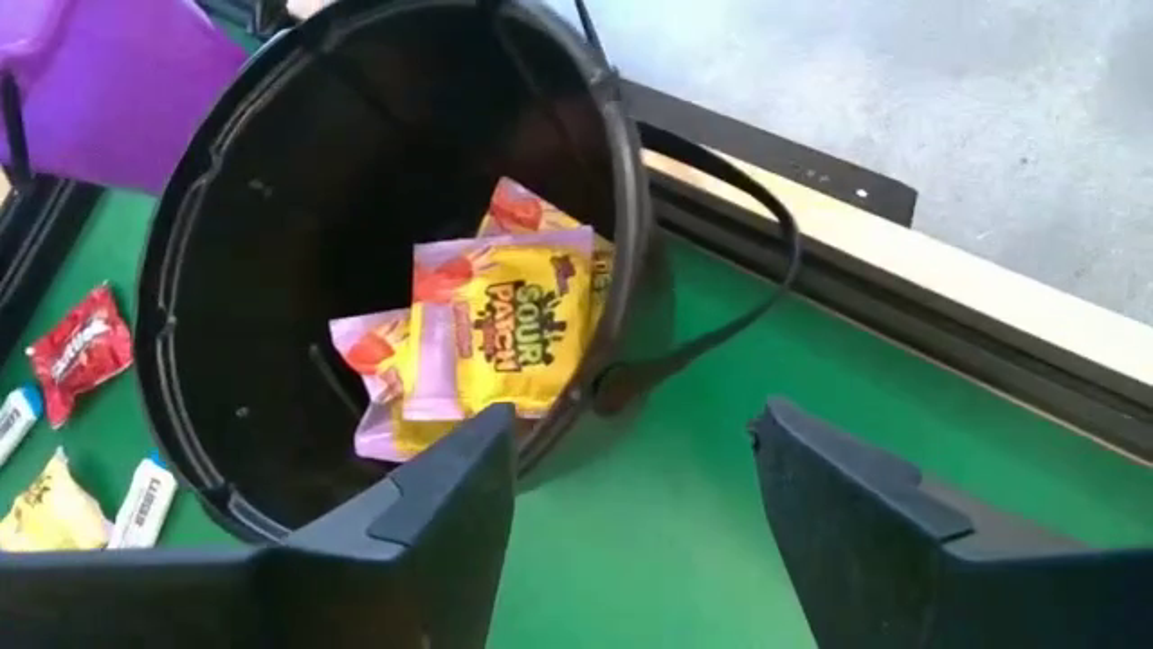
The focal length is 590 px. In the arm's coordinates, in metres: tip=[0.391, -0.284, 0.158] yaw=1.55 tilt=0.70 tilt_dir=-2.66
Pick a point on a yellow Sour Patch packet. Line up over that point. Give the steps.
Yellow Sour Patch packet: at (496, 334)
Where the gripper would land: (748, 450)
Offset right in the image ~ -0.094 m
Offset up in the image ~ 0.047 m
Image right, in the arm's axes = (cos(yaw), sin(yaw)) = (cos(1.55), sin(1.55)) = (0.021, 1.000)
Image up, in the arm's axes = (-sin(yaw), cos(yaw)) = (-1.000, 0.021)
Move = offset right * image right + offset up * image up = -0.094 * (0.021, 1.000) + 0.047 * (-1.000, 0.021) = (-0.049, -0.093) m
New position = tip + move = (0.391, -0.284) + (-0.049, -0.093) = (0.342, -0.377) m
Distance to move = sqrt((-0.049)**2 + (-0.093)**2) = 0.105 m
Lined up before moving (within 0.02 m)? 0.105 >= 0.02, so no
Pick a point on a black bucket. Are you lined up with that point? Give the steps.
Black bucket: at (271, 199)
Where the gripper would land: (748, 450)
Offset right in the image ~ -0.163 m
Offset up in the image ~ 0.095 m
Image right, in the arm's axes = (cos(yaw), sin(yaw)) = (cos(1.55), sin(1.55)) = (0.021, 1.000)
Image up, in the arm's axes = (-sin(yaw), cos(yaw)) = (-1.000, 0.021)
Move = offset right * image right + offset up * image up = -0.163 * (0.021, 1.000) + 0.095 * (-1.000, 0.021) = (-0.098, -0.161) m
New position = tip + move = (0.391, -0.284) + (-0.098, -0.161) = (0.293, -0.445) m
Distance to move = sqrt((-0.098)**2 + (-0.161)**2) = 0.188 m
Lined up (within 0.02 m)? 0.188 >= 0.02, so no
